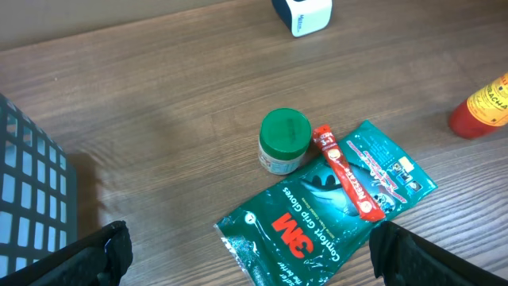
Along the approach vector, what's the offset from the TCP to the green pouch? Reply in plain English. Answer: The axial distance from the jaws to the green pouch is 18.0 cm.
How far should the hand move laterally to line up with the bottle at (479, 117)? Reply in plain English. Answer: The TCP must translate sideways to align with the bottle at (479, 117), by 32.7 cm right.
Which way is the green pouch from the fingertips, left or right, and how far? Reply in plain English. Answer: The arm's lateral step to align the jaws with the green pouch is 5.4 cm right.
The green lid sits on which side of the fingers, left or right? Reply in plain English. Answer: In this image, the green lid sits on the gripper's right.
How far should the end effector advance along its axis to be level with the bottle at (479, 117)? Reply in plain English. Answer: Looking down the gripper's axis, the fingertips are behind the bottle at (479, 117) by 28.0 cm.
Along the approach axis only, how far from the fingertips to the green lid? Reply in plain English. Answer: Moving straight along its axis, the tool tip reaches the level of the green lid after 22.6 cm.
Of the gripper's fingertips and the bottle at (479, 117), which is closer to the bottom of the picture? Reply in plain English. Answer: The gripper's fingertips are nearer the bottom of the picture than the bottle at (479, 117).
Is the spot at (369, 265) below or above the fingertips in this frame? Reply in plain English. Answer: In the frame, the spot at (369, 265) is below the fingertips.
